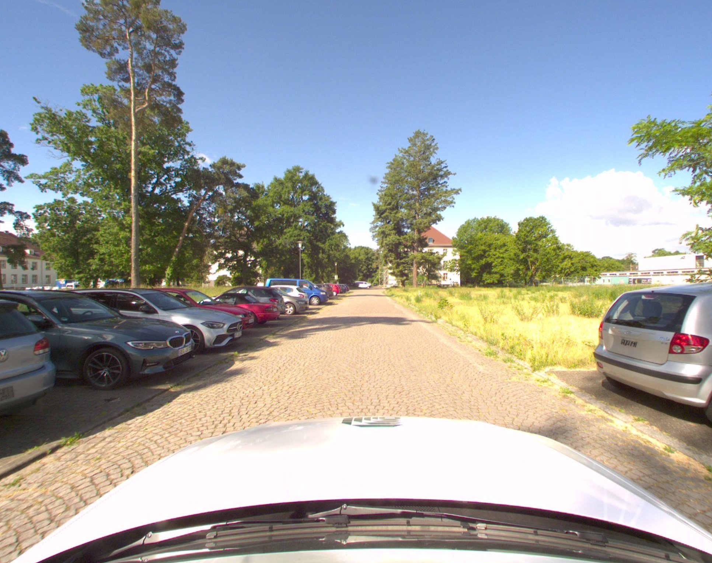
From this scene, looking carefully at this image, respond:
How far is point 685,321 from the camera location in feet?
12.0

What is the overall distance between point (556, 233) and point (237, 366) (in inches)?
2289

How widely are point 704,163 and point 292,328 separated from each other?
11744 millimetres

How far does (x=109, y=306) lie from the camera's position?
709cm

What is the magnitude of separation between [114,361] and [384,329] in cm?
732

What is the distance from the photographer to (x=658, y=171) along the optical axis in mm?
7274

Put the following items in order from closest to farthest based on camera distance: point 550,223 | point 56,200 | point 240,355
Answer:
1. point 240,355
2. point 550,223
3. point 56,200

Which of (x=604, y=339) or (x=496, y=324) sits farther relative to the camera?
(x=496, y=324)

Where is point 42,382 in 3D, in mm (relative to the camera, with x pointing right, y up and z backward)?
(-3453, -1097, -4048)

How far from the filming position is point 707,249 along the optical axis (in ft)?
25.2

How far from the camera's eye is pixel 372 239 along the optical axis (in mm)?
72513

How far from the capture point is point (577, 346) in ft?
22.0

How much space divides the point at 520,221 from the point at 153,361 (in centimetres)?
5985

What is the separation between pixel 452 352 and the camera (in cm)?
772

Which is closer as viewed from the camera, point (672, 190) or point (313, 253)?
point (672, 190)

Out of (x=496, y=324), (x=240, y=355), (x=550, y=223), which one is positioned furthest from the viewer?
(x=550, y=223)

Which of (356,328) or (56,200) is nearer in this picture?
(356,328)

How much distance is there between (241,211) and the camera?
61.5 meters

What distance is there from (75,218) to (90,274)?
10538 millimetres

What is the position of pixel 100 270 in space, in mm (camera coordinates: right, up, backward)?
(-45126, 1925, -64464)

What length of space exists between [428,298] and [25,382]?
2459cm

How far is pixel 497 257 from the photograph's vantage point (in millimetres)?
66315

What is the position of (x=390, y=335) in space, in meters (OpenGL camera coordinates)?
(0.99, -1.51, -10.12)
